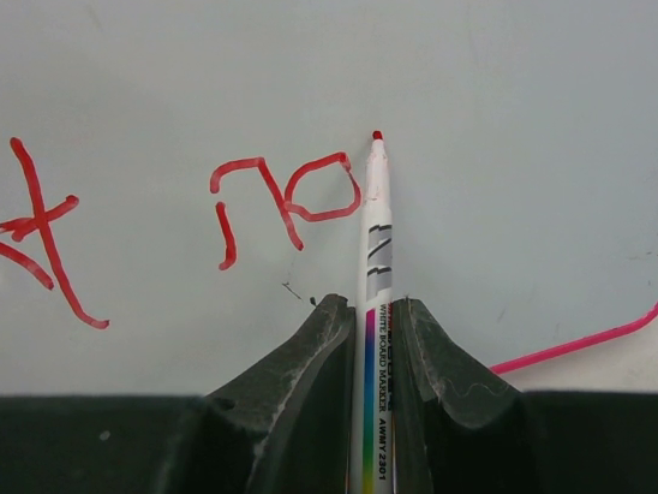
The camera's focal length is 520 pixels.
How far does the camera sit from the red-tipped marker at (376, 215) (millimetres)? 154
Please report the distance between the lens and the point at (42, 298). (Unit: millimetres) 180
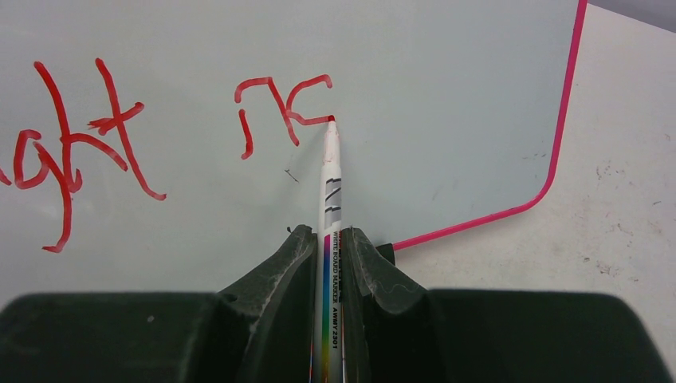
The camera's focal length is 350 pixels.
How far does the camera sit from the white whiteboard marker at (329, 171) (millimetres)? 159
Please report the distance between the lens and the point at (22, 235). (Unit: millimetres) 160
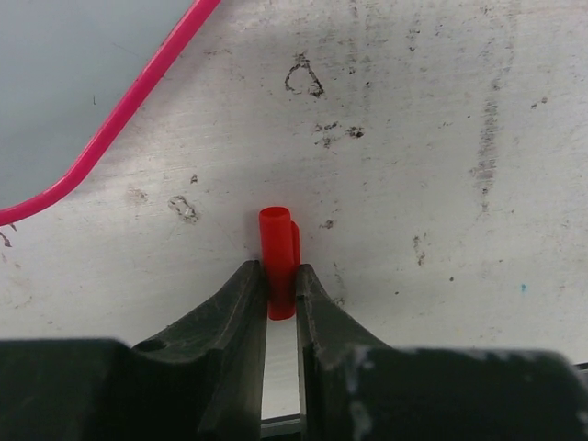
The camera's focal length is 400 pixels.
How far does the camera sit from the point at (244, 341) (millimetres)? 86
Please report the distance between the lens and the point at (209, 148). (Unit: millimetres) 132
